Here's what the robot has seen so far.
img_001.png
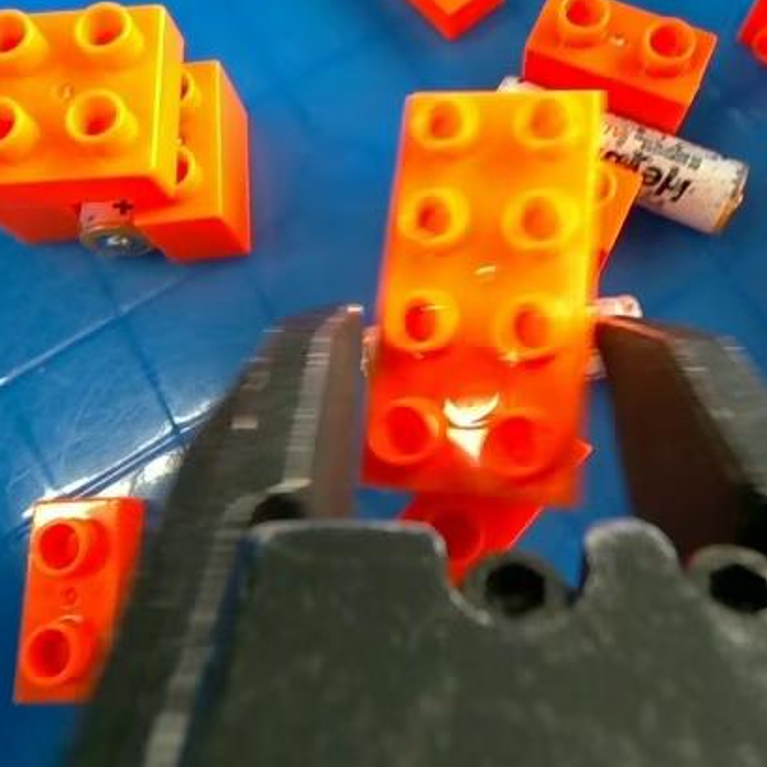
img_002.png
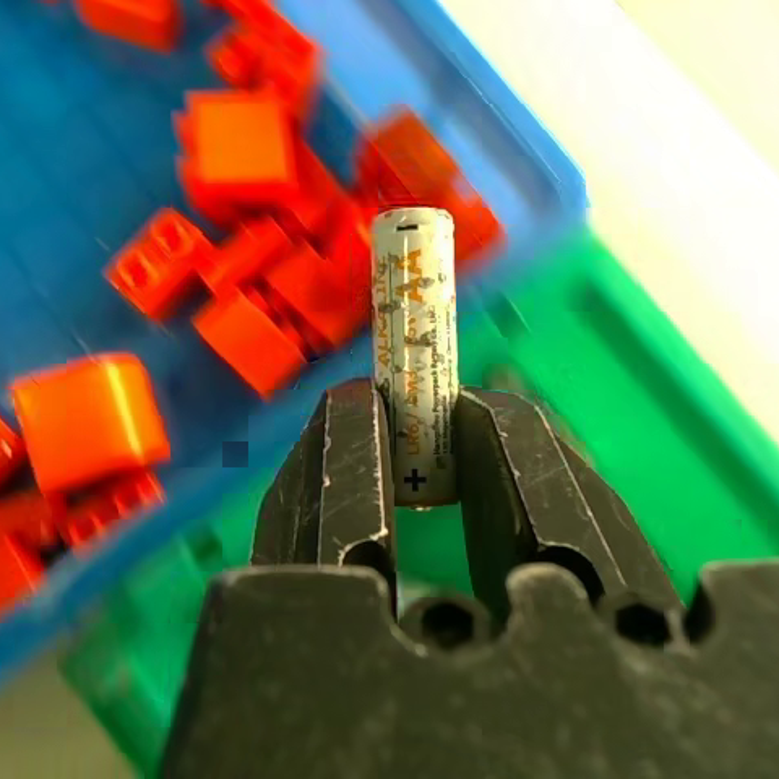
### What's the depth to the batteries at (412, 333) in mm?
104 mm

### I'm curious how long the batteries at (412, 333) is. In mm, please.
49 mm

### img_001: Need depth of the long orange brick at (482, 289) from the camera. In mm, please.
111 mm

